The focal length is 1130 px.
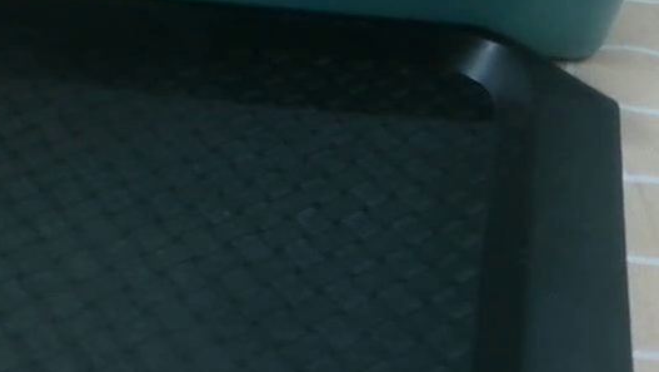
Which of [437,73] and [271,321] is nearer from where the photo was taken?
[271,321]

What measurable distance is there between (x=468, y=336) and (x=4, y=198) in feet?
0.514

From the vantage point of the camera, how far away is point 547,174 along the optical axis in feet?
1.091

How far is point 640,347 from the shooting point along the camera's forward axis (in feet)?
1.074

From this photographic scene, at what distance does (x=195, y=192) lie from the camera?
377 mm

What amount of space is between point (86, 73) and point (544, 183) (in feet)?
0.617

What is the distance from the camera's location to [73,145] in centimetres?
39.6

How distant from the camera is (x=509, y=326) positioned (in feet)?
0.973

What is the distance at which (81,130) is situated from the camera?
40.5 centimetres

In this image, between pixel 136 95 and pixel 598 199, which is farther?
pixel 136 95

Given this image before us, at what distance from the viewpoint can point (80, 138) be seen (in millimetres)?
400

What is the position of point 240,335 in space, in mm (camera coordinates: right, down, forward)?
(-25, 42, 324)

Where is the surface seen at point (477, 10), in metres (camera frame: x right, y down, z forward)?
(0.057, -0.067, 0.433)

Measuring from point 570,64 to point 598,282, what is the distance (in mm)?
173

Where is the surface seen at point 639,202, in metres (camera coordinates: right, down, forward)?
(0.106, 0.006, 0.379)

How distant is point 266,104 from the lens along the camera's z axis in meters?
0.417

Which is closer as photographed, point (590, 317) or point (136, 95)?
point (590, 317)

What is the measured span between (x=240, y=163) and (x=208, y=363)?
93 mm

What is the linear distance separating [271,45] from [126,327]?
5.95 inches

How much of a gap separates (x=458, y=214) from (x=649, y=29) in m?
0.157

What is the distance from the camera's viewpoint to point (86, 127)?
40.6 cm
